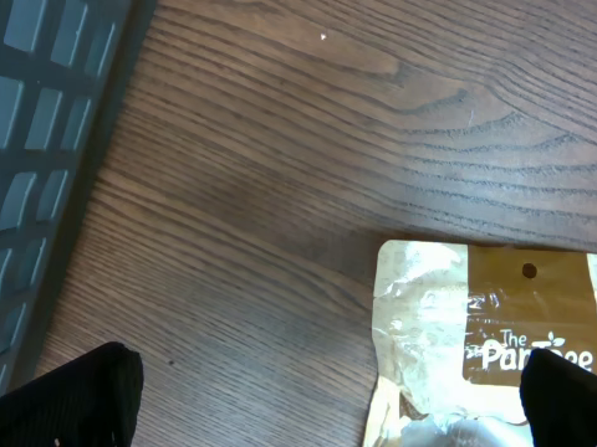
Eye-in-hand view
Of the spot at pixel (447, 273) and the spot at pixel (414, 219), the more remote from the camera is the spot at pixel (414, 219).
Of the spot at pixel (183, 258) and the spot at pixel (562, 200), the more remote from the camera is the spot at pixel (183, 258).
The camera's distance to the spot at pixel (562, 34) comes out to 0.203 metres.
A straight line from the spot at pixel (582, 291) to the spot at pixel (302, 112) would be 0.174 metres long.
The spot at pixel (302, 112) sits 0.229 metres from the camera.
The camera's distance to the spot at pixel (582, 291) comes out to 0.191 metres.
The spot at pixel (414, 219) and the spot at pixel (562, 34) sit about 0.125 metres from each other.
